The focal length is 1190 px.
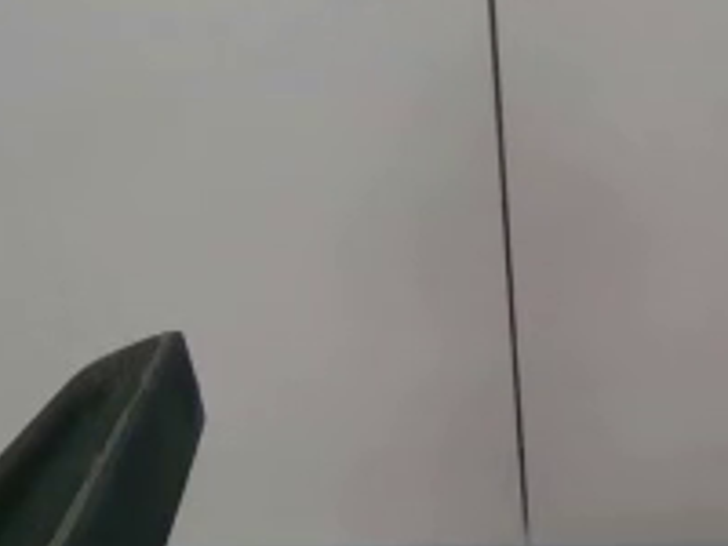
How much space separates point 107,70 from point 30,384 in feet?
0.755

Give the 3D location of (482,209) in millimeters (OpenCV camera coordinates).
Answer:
(66, -34, 650)

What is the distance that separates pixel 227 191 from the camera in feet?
2.161

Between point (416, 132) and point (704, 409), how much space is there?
0.871ft

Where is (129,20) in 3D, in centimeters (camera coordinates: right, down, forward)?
(-10.7, -11.7, 60.1)

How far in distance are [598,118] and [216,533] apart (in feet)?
1.353

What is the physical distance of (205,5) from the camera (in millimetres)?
593

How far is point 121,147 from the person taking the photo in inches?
25.45

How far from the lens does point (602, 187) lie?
0.634 meters

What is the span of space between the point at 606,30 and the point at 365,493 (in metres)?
0.368

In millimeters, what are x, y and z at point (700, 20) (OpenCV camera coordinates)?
(162, -121, 569)

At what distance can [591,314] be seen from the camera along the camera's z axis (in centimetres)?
68.9

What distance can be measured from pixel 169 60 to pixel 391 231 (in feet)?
0.470

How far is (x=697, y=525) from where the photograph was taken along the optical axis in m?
0.800

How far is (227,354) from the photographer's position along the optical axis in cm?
73.2

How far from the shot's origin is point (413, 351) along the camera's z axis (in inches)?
28.32

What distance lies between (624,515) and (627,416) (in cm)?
10.1

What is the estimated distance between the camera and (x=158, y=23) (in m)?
0.600
